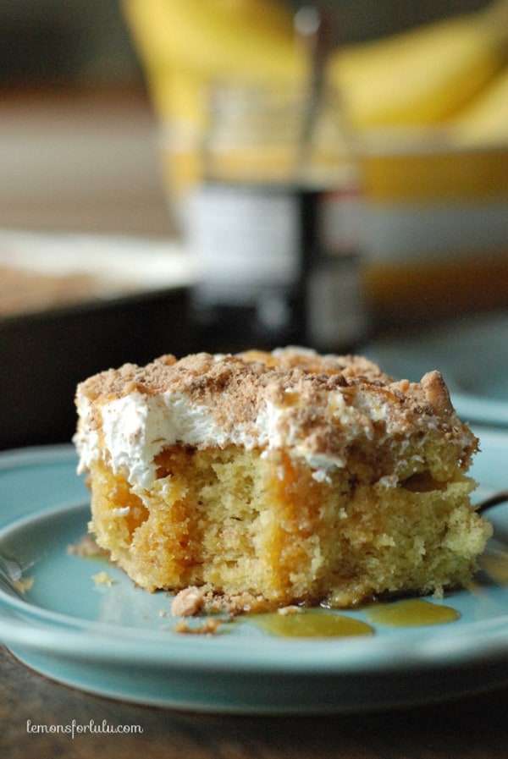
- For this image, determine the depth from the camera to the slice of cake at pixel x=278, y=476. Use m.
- 0.373 metres
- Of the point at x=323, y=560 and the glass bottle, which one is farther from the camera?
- the glass bottle
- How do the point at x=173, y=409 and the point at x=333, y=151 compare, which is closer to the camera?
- the point at x=173, y=409
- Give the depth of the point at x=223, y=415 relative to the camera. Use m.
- 0.380 metres
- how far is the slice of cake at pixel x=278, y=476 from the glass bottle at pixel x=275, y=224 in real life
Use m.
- 0.305 metres
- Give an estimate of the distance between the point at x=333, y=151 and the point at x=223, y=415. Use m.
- 0.367 metres
